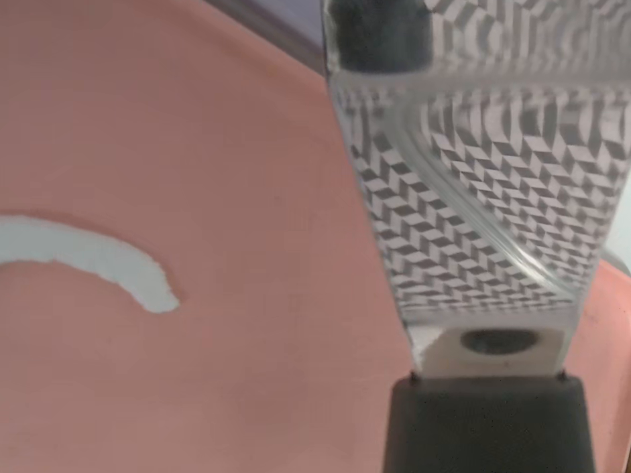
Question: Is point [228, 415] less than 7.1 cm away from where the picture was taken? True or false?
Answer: false

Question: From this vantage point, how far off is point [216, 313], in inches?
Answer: 5.2

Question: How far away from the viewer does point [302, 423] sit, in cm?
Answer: 14.1

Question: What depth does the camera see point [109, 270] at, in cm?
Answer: 12.2

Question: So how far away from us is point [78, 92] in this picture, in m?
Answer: 0.122

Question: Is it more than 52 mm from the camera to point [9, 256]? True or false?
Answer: true

